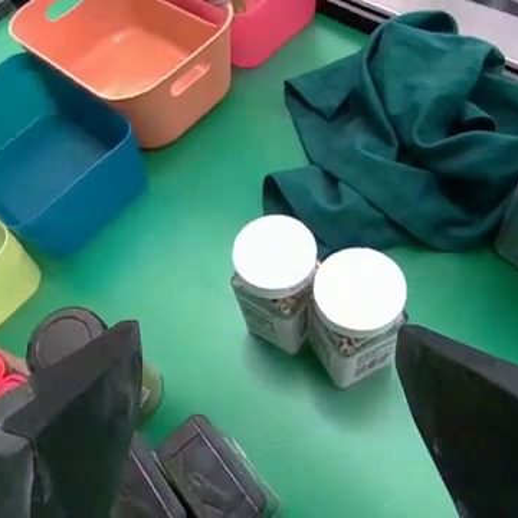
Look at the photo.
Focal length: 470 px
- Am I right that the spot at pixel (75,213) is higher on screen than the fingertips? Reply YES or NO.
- YES.
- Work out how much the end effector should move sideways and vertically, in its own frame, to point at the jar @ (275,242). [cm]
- 1.6 cm to the right, then 2.3 cm down.
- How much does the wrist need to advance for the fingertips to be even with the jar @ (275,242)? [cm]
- 14.5 cm.
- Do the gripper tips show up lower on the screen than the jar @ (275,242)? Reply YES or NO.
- YES.
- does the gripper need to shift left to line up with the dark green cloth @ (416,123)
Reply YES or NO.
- NO.
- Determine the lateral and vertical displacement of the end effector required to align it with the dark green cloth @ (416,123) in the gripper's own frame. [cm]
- 12.4 cm to the right, then 3.2 cm up.
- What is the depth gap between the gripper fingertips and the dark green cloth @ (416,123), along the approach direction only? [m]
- 0.249 m.
